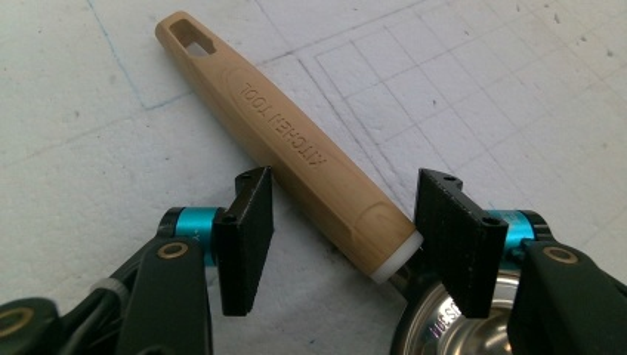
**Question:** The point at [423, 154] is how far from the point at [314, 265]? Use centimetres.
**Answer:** 6.1 centimetres.

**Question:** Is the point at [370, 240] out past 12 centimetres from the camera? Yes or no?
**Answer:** No.

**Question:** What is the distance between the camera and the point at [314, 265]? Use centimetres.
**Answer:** 10.4 centimetres.

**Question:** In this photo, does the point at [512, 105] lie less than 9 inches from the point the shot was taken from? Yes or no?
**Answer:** Yes.

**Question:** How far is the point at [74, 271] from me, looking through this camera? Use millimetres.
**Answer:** 95 millimetres.

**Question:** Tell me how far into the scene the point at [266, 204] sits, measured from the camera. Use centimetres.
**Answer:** 8.8 centimetres.

